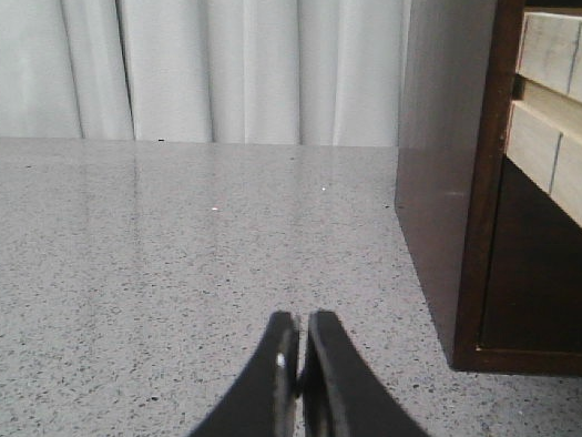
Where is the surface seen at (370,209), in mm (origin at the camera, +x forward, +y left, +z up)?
(510, -75, 9)

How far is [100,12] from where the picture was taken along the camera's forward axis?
2.246 ft

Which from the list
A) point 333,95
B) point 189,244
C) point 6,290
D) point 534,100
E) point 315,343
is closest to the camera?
point 315,343

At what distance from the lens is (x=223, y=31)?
0.694 meters

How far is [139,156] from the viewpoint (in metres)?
0.674

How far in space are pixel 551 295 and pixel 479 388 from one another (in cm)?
5.7

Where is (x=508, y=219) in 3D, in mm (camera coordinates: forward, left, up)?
(252, -100, 0)

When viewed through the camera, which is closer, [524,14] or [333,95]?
[524,14]

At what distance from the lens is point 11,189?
0.555 meters

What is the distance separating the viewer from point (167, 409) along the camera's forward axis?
258 mm

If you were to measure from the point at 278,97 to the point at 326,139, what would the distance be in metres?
0.088

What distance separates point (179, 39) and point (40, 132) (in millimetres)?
237

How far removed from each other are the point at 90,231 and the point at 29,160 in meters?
0.255

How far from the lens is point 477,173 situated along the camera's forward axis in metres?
0.246

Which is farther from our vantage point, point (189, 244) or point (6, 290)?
point (189, 244)

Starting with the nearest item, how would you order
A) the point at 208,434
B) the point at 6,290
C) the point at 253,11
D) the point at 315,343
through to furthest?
1. the point at 208,434
2. the point at 315,343
3. the point at 6,290
4. the point at 253,11

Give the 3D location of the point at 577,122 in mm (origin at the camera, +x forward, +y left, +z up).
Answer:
(182, -96, 32)

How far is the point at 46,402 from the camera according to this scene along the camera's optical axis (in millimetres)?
262

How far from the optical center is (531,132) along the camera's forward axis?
213mm

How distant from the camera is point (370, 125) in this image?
72.6cm

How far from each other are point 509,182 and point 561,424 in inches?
4.37

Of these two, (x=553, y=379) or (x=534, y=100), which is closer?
(x=534, y=100)

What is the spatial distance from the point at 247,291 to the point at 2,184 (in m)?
0.347
